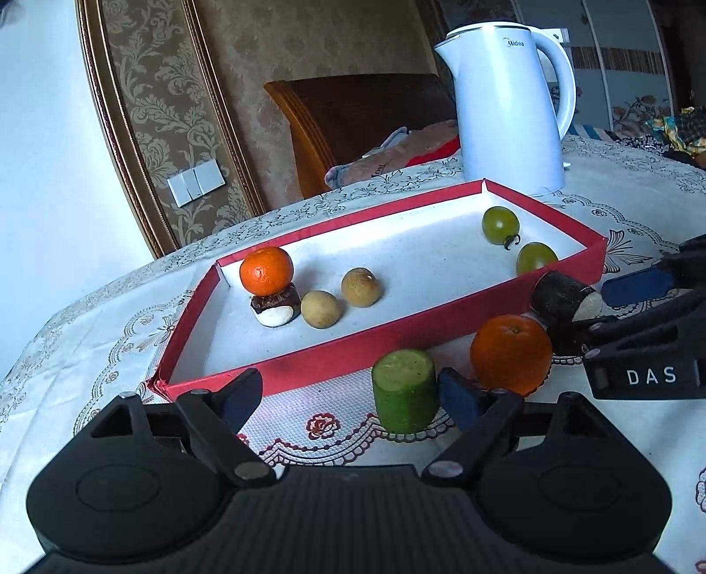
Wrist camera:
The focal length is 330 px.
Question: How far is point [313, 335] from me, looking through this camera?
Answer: Approx. 24.1cm.

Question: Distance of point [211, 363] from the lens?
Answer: Approx. 24.2cm.

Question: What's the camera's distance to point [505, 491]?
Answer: Approx. 5.0cm.

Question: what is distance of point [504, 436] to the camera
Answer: Approx. 7.5cm.

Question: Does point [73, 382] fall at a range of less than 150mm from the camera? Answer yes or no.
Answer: No.

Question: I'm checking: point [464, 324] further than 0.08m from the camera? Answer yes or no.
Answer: Yes.

